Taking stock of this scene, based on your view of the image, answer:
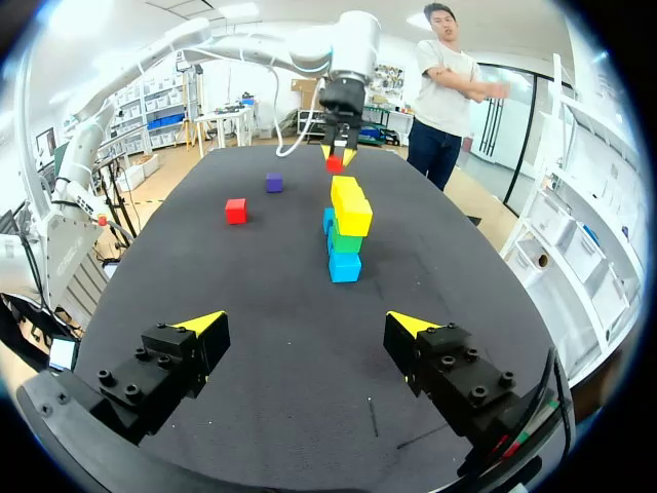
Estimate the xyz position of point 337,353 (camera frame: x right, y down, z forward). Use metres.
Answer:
(0.021, 0.108, 0.185)

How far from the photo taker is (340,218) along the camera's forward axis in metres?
0.229

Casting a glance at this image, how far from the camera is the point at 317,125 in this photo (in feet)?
10.959

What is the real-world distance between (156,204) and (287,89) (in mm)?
3164

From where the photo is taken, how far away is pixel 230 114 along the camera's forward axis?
6.050 ft

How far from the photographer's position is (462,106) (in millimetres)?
627

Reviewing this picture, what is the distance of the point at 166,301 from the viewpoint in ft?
0.683

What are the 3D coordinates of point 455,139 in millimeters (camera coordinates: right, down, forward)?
(628, -448, 744)

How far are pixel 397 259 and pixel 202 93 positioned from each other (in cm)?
459.6

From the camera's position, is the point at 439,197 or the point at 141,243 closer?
the point at 141,243

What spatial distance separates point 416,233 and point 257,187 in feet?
1.063

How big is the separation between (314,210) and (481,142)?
14.304ft

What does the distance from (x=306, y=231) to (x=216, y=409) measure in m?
0.265

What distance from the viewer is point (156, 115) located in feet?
10.291

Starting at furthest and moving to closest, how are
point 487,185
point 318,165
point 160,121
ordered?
point 160,121
point 487,185
point 318,165

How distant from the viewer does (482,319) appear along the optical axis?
8.09 inches

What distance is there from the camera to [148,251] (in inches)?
10.54

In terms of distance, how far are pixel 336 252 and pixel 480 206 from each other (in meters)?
3.059

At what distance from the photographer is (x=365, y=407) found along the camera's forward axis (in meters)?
0.142

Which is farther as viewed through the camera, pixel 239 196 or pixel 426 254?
pixel 239 196

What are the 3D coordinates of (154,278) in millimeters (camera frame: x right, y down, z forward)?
(-215, 53, 231)

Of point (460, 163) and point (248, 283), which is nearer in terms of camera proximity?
point (248, 283)

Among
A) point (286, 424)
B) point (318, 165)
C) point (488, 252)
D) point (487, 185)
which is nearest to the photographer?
point (286, 424)
